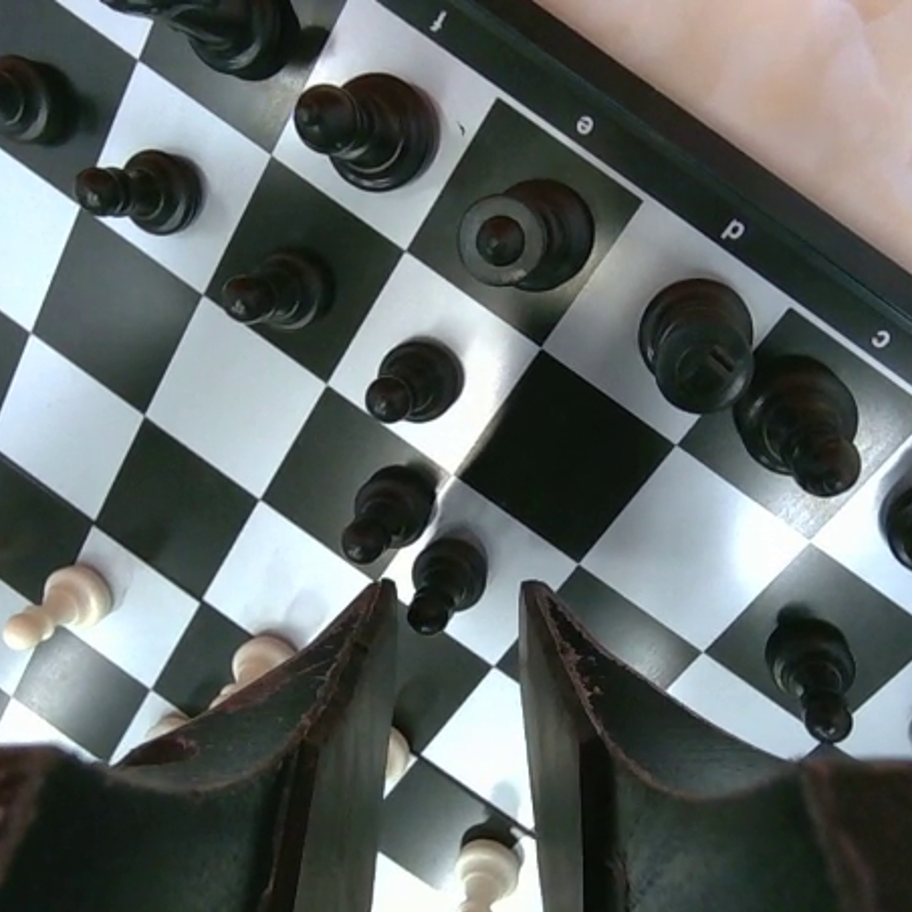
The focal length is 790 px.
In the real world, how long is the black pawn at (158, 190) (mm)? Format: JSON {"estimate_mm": 22}
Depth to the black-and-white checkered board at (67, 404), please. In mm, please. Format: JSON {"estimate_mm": 177}
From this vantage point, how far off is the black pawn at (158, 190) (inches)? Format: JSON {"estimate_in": 5.8}
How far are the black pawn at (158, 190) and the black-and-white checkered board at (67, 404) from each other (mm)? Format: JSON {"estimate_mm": 58}
